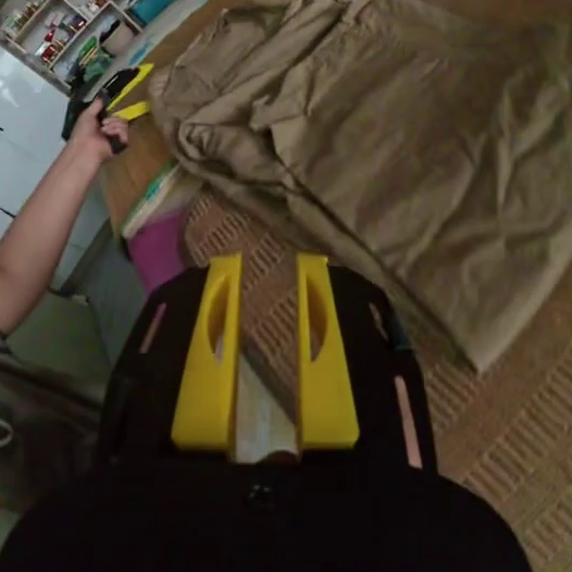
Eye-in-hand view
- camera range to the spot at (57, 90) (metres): 1.450
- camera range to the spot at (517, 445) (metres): 0.158
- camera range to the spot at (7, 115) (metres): 1.314
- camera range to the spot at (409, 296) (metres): 0.218
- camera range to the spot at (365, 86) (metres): 0.304
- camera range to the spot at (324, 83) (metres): 0.328
